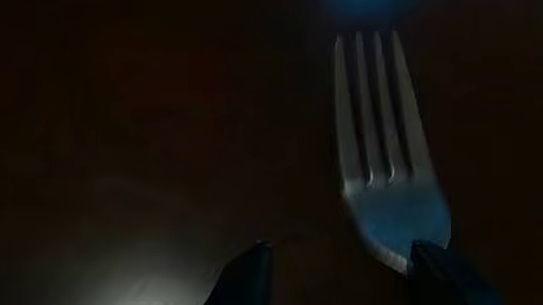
teleop here, will the fork fit between the pads at 4 cm open? yes
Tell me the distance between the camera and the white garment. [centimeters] not in the image
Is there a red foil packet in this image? no
